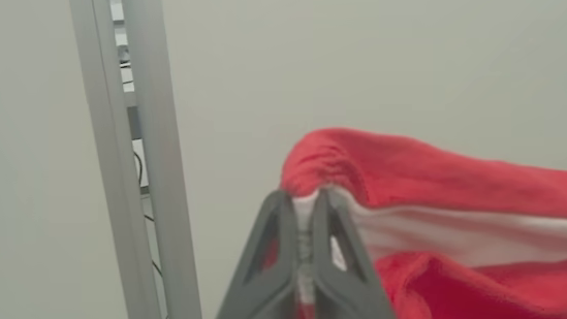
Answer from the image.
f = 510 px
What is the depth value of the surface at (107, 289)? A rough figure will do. 50 cm
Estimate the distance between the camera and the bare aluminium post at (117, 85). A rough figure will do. 46 cm
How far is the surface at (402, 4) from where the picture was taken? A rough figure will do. 54 cm
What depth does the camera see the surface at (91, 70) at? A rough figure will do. 45 cm
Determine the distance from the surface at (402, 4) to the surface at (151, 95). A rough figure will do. 28 cm
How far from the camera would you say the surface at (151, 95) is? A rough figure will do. 47 cm
